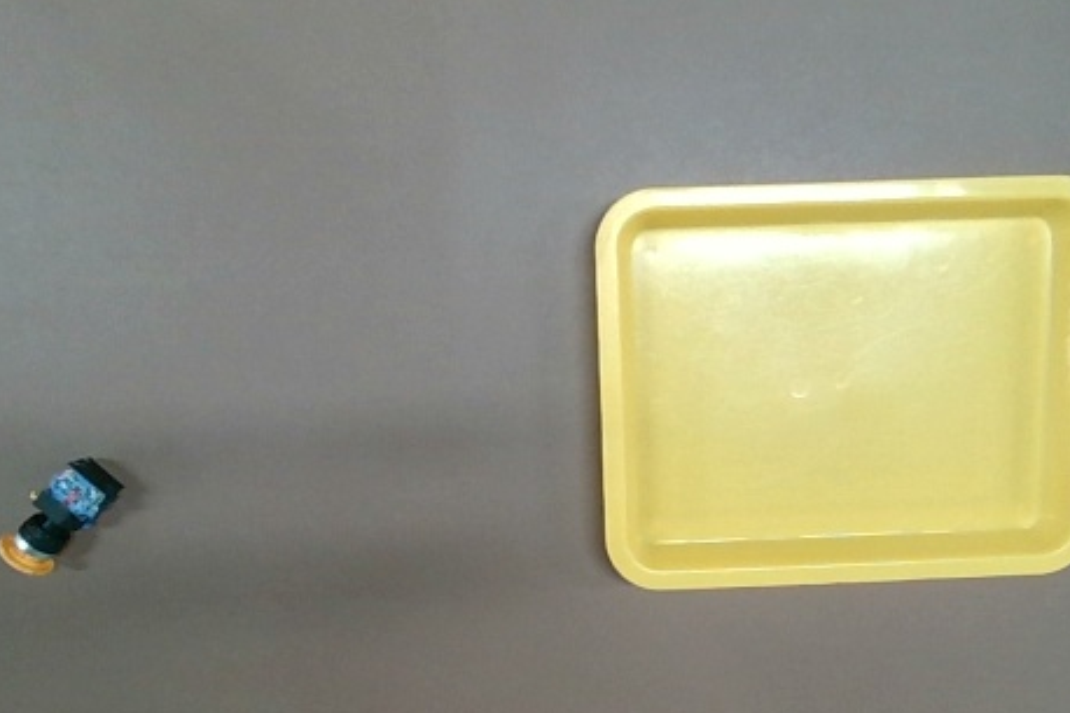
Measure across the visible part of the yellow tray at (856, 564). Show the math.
True span ≈ 26.3 cm
Opposite edges: (850, 184), (863, 581)
Span in the image = √((863 - 850)² + (581 - 184)²) = 397 px
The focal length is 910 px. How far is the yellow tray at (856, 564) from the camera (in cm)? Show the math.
Depth = focal length · true span / span in the image = 910 · 26.3 / 397 = 60.3 cm
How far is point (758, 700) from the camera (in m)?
0.65
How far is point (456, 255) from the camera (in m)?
0.60
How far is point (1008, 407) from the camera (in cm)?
62.1
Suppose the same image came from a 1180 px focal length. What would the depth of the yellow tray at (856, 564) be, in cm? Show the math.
Depth = focal length · true span / span in the image = 1180 · 26.3 / 397 = 78.2 cm
